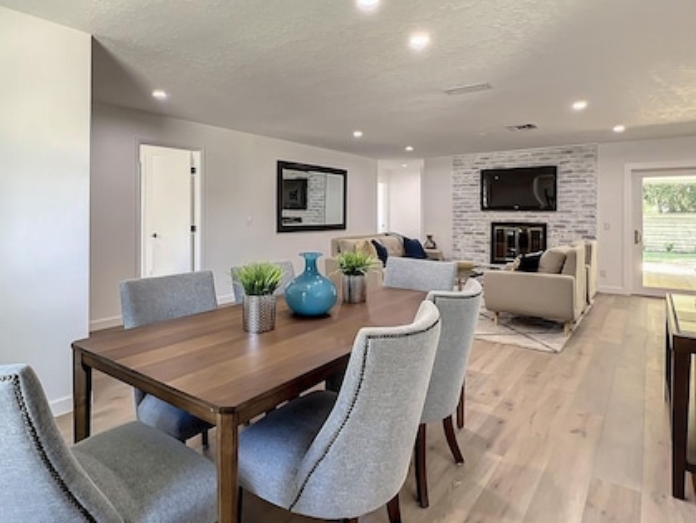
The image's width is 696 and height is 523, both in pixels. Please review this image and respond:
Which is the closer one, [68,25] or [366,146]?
[68,25]

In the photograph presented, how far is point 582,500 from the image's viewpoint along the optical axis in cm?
201

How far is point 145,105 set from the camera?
410 cm

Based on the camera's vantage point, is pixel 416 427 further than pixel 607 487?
No

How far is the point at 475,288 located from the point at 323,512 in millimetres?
1002

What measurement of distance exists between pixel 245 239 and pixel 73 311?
3.37 metres

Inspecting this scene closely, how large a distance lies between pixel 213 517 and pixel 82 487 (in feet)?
1.46

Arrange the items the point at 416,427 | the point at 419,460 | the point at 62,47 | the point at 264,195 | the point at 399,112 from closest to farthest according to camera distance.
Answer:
1. the point at 416,427
2. the point at 419,460
3. the point at 62,47
4. the point at 399,112
5. the point at 264,195

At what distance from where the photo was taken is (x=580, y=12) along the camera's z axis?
2.18 meters

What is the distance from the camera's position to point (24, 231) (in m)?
2.27

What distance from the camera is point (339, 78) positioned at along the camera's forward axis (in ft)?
10.7

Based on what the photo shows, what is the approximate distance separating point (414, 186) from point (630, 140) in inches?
183

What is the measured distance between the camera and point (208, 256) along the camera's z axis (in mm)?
5308

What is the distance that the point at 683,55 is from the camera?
284 centimetres

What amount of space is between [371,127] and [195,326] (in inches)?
157

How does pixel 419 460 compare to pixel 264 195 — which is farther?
pixel 264 195

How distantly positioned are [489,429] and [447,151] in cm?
575

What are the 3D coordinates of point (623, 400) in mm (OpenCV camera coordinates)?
(1791, 879, 2999)

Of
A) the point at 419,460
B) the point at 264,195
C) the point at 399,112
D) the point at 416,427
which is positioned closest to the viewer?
the point at 416,427

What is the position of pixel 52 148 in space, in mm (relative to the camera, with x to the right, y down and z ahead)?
(-1718, -665, 2317)

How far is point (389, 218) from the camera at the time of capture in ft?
35.0

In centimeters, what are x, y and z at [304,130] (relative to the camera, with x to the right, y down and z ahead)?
(-59, -177, 544)

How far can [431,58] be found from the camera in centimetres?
284
